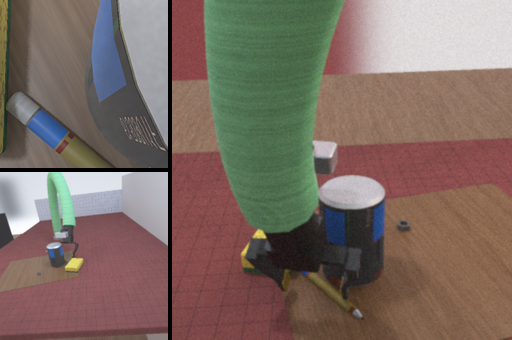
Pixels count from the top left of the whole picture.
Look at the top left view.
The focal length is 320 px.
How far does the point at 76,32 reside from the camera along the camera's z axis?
14.3 centimetres

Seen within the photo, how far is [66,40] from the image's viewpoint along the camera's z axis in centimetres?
14.2

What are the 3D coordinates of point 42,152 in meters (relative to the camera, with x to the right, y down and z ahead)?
(-0.018, 0.029, 0.136)

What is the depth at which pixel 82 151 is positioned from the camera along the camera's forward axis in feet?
0.420

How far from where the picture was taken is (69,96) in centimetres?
13.9

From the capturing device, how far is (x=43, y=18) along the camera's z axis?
0.143 m

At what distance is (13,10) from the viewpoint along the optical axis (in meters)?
0.143

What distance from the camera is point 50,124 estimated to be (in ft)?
0.422

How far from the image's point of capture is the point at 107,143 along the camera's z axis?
0.138 metres

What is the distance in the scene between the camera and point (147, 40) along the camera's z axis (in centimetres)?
3.2
